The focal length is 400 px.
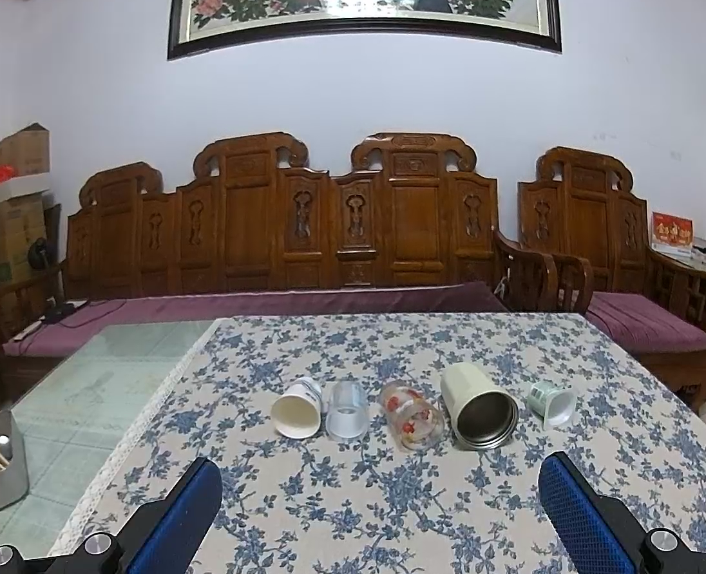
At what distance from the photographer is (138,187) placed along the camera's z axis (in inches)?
66.09

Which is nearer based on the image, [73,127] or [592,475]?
[592,475]

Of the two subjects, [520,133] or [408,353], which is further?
[520,133]

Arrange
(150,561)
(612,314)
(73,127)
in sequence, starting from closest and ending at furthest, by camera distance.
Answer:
1. (150,561)
2. (612,314)
3. (73,127)

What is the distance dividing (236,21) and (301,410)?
1.782m

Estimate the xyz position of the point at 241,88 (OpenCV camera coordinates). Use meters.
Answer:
(-0.510, -0.910, 1.587)

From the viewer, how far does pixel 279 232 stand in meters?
1.654

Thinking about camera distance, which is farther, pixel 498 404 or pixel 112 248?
pixel 112 248

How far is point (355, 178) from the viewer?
1628mm

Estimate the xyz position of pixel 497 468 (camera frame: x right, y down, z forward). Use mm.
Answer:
(185, 229, 445)

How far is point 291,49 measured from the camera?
1.534 meters

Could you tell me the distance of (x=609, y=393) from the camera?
0.588 m

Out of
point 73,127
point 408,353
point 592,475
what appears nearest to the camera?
point 592,475

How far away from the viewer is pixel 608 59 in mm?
1426

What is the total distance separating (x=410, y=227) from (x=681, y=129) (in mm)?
1633

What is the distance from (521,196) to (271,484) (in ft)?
5.159

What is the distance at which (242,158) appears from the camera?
5.377 ft

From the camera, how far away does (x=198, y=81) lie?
1.580 m

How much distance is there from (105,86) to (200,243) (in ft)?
3.552

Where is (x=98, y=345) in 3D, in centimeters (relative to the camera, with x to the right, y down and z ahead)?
(-68.2, 12.8, 89.0)

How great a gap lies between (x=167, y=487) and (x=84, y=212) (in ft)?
6.065

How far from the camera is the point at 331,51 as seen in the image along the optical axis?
60.25 inches

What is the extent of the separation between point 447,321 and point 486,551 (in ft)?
2.143
